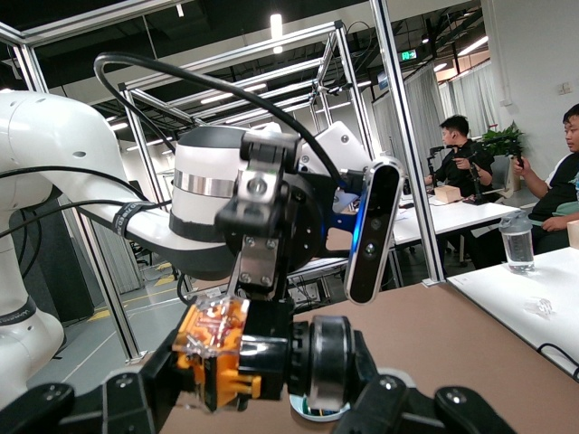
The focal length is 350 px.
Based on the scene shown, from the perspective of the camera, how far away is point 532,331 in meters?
0.86

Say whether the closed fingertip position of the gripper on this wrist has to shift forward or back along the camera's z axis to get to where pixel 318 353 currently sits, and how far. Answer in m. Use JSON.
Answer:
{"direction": "back", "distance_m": 0.042}

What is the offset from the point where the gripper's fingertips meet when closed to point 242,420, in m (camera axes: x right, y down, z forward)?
(-0.102, 0.411, 0.644)

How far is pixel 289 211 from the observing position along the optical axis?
0.21 meters

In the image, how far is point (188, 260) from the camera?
324mm

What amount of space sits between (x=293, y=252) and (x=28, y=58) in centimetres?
133.4

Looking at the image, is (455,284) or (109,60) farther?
(455,284)

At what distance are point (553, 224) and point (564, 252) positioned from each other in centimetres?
73.4

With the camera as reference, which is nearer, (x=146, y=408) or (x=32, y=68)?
(x=146, y=408)

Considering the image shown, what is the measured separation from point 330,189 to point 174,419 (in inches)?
35.32

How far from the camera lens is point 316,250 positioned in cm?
23.6

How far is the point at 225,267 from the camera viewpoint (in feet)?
1.05

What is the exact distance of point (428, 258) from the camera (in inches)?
49.93

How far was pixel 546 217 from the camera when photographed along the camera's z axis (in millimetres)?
1990

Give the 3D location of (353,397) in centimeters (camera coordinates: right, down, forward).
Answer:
(2.2, 6.5, 12.6)

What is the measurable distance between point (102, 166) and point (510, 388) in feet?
2.73

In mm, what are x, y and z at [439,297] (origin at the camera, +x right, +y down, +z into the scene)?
(489, 260, 1156)

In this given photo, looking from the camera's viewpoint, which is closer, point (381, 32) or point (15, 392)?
point (15, 392)

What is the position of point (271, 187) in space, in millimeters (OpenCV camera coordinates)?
(-10, -16, 176)

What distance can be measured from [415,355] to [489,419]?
884 mm

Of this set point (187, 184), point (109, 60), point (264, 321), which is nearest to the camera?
point (264, 321)

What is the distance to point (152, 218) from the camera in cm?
35.8

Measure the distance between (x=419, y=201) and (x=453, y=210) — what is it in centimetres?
119.3

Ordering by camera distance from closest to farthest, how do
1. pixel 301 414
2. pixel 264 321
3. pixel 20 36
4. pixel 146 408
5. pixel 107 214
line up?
pixel 146 408 → pixel 264 321 → pixel 107 214 → pixel 301 414 → pixel 20 36

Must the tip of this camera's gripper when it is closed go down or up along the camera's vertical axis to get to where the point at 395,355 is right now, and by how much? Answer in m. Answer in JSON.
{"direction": "down", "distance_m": 0.297}

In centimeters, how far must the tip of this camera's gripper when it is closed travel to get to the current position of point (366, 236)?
8.9

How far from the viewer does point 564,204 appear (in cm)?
189.9
